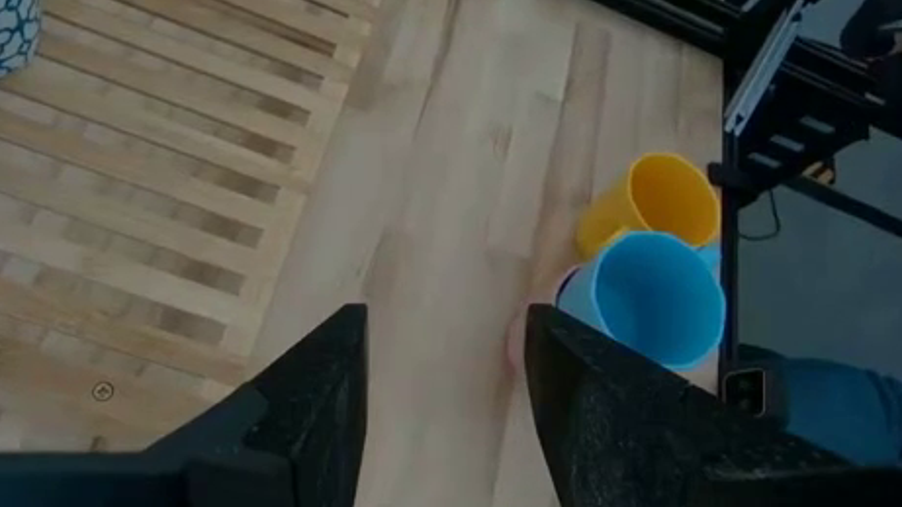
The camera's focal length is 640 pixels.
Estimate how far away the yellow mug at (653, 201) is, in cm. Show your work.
Actual span: about 10.3 cm
Edge pixels: (590, 208), (715, 196)
Apparent span = sqrt((715 - 590)^2 + (208 - 196)^2) = 126 px
Distance = focal length * actual span / apparent span = 640 * 10.3 / 126 = 52.3 cm
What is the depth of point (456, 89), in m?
0.636
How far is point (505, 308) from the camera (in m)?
0.554
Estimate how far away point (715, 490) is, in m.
0.056
